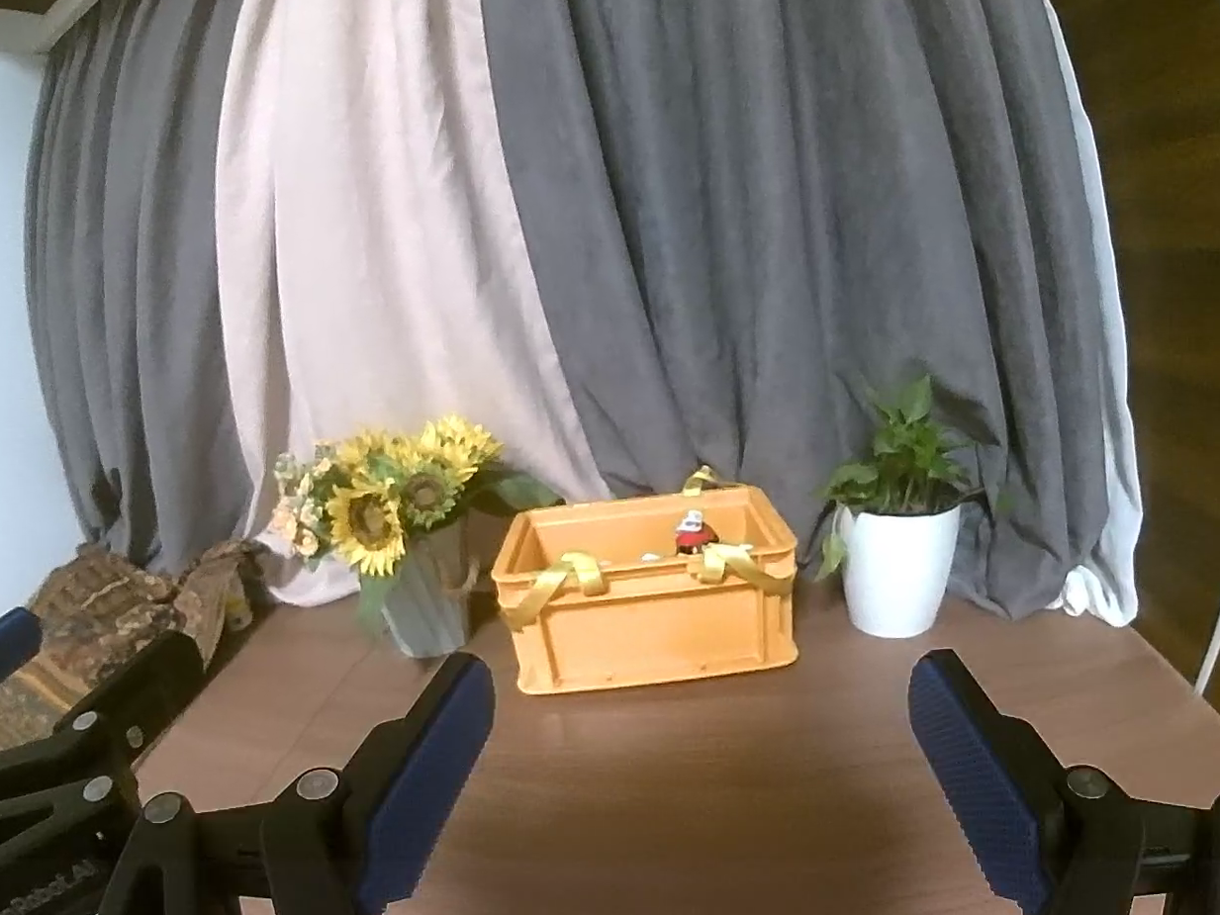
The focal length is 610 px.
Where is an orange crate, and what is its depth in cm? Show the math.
Position in the image: (652, 597)
Edges: (500, 611), (796, 569)
Size in the image = √((796 - 500)² + (611 - 569)²) = 299 px
Actual size ≈ 28.4 cm
Depth = focal length · actual size / size in the image = 610 · 28.4 / 299 = 57.9 cm
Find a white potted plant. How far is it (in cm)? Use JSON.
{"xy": [898, 545], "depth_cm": 59.5}
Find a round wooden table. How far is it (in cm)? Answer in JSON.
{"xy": [691, 795], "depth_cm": 45.2}
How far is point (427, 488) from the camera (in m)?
0.57
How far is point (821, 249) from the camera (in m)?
0.68
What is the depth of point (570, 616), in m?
0.57
